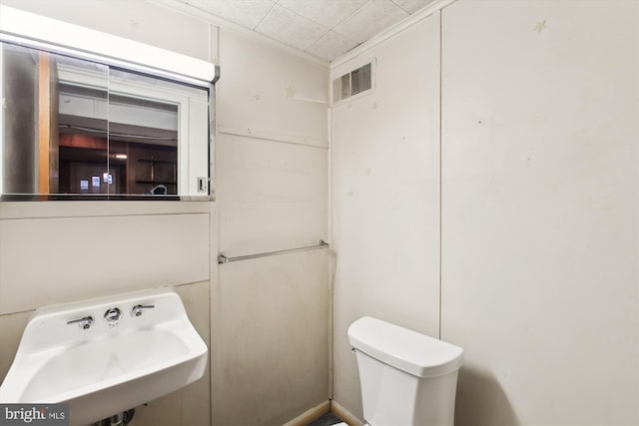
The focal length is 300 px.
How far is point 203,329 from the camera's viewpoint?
148cm

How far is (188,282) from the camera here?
144 cm

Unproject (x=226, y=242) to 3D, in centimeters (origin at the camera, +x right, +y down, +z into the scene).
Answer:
(-48, 16, 155)

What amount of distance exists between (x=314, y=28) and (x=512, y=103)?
1019 millimetres

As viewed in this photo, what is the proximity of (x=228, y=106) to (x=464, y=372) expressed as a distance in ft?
5.51

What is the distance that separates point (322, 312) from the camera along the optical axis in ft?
6.38

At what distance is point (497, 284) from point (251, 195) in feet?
4.03

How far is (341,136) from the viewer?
6.11ft

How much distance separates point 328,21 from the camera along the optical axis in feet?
4.87

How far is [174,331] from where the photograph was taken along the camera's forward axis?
1233 millimetres

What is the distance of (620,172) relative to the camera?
0.92 m

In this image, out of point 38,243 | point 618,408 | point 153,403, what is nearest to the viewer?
point 618,408

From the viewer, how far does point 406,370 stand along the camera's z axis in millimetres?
1141

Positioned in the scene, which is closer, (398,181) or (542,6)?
(542,6)

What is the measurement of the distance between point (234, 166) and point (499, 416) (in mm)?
1618

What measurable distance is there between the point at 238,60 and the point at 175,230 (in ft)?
3.06

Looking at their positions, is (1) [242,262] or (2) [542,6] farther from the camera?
(1) [242,262]

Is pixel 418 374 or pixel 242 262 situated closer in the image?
pixel 418 374

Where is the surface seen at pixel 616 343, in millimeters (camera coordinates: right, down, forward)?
(933, 411, 940)

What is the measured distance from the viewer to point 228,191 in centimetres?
155

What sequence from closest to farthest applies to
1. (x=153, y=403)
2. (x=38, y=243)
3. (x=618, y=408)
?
(x=618, y=408) → (x=38, y=243) → (x=153, y=403)

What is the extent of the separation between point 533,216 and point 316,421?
66.7 inches

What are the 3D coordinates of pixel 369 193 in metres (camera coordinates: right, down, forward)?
(0.29, -0.11, 1.69)
